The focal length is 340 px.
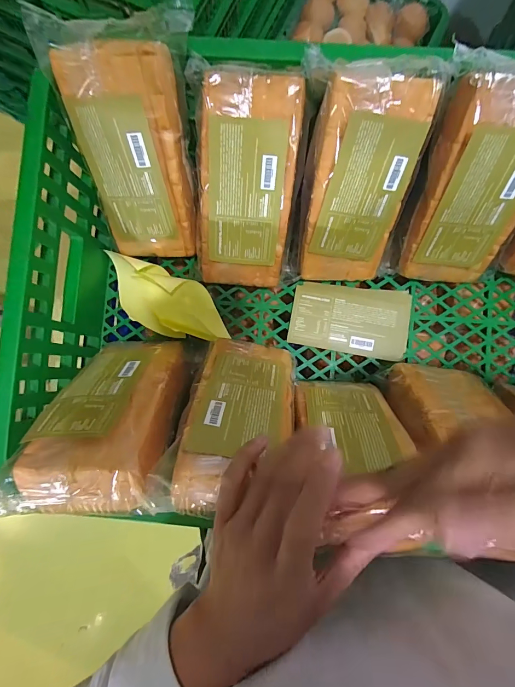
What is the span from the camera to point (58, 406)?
28.9 centimetres

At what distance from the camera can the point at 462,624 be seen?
21.2cm

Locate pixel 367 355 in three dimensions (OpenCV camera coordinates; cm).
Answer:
(13.4, 1.5, 41.6)

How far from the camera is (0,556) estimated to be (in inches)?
54.89

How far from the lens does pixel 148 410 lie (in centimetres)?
29.0

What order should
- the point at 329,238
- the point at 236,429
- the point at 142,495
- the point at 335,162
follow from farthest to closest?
the point at 329,238, the point at 335,162, the point at 236,429, the point at 142,495

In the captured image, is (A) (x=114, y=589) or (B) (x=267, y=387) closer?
(B) (x=267, y=387)

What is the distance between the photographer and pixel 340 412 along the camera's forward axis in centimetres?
31.5

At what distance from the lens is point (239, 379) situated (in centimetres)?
32.6

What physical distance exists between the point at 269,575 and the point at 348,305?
0.307m

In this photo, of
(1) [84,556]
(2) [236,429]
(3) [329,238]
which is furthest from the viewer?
(1) [84,556]

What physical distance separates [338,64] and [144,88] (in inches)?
6.21

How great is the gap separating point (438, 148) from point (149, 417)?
0.348 m

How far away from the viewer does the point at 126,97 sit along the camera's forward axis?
0.942 feet

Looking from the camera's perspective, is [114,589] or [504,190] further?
[114,589]

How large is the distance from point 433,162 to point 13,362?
0.415 meters

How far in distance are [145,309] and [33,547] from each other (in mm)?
1675

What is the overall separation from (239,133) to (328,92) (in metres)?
0.079

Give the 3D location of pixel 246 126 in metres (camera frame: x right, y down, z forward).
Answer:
(-0.009, -0.190, 0.305)

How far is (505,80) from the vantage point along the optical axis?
0.264 meters

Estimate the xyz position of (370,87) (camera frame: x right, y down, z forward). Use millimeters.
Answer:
(87, -198, 270)

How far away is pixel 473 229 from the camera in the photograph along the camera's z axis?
0.341 metres

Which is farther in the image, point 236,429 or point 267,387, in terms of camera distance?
point 267,387
